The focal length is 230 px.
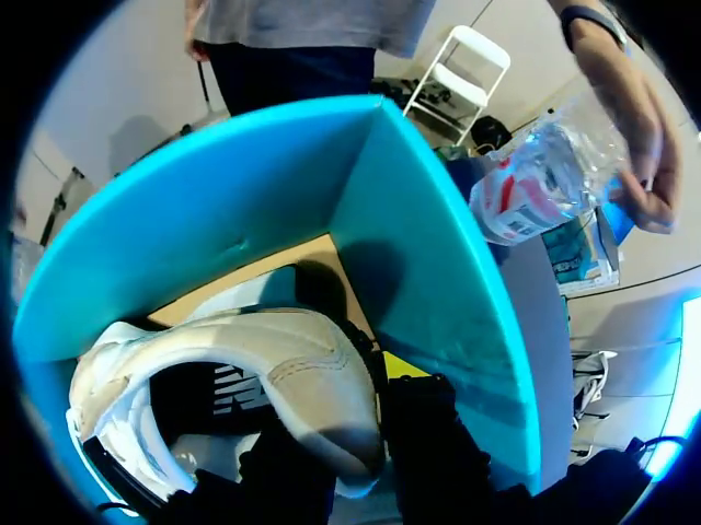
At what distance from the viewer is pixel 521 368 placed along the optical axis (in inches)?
2.42

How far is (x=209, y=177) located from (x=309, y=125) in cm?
3.9

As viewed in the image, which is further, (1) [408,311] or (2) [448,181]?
(1) [408,311]

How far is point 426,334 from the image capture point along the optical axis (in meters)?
0.108

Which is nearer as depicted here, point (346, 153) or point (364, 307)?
point (346, 153)

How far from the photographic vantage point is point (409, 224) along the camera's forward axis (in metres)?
0.087

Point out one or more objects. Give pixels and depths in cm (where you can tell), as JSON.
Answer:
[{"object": "teal shoebox", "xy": [438, 284], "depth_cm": 8.5}, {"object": "white shoe", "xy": [275, 362]}]

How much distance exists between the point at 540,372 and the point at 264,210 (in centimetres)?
38.4

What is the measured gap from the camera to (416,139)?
68 mm

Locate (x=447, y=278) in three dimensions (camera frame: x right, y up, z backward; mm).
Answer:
(29, -3, -79)

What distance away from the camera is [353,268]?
0.557ft

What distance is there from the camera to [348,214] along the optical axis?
0.137 meters

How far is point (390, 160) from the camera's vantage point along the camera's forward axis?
7.9cm

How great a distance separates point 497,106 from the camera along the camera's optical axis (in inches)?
49.49

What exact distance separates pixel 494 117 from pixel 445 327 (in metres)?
2.136

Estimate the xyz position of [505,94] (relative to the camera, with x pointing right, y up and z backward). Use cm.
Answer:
(103.2, 129.6, -110.1)

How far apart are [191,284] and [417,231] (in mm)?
162

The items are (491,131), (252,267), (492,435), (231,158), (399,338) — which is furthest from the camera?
(491,131)
